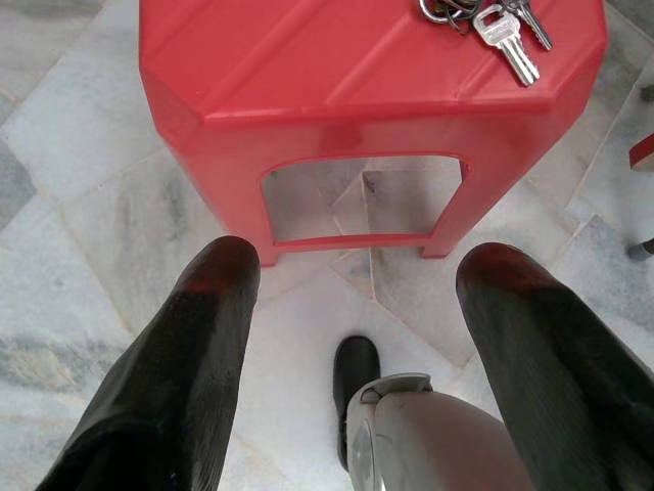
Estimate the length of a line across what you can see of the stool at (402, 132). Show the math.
Real size ≈ 24.3 cm
Edges: (159, 132), (564, 132)
Apparent size = 564 - 159 = 405 px
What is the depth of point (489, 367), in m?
0.09
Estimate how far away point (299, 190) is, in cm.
67.6
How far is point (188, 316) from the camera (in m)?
0.07
